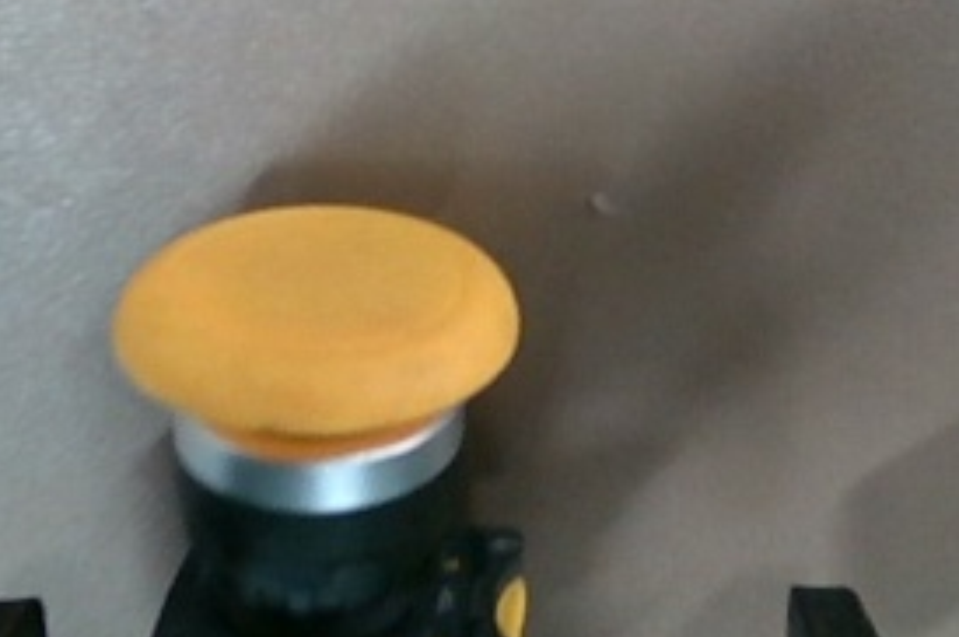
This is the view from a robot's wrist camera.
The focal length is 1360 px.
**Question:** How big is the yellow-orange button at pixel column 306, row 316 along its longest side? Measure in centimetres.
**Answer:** 3.9 cm

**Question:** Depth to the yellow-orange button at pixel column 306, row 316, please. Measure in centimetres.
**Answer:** 12.5 cm

